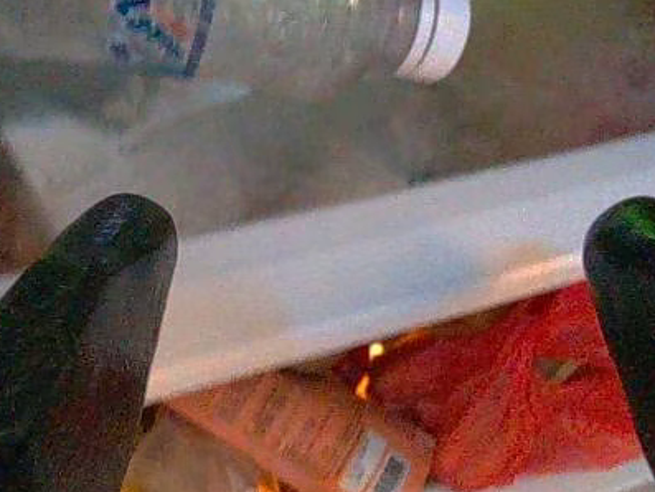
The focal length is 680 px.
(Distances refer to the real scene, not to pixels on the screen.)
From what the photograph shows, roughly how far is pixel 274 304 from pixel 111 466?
0.197 feet

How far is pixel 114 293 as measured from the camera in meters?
0.077

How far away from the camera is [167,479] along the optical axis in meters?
0.298

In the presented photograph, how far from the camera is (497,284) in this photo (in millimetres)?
144

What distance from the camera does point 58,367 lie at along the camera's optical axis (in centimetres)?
6.5

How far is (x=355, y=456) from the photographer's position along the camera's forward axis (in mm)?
304

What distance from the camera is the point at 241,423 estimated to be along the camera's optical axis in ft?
0.979

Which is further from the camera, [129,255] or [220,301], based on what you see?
[220,301]

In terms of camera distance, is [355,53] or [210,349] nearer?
[210,349]

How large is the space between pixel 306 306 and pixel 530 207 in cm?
5.8

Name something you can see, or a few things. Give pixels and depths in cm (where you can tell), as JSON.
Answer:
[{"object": "red net bag", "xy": [512, 390]}, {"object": "orange packet", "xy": [315, 448], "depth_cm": 30.1}]

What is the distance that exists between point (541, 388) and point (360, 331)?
0.204 metres

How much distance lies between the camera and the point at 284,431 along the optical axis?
301 millimetres

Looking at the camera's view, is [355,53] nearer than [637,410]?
No

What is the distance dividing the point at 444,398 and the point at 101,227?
0.265 m

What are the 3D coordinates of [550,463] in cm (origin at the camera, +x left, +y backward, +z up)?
(-10.5, -32.2, -10.2)

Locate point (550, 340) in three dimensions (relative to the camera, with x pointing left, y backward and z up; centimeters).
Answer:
(-10.1, -30.8, -4.3)

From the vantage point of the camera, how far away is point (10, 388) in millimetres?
62
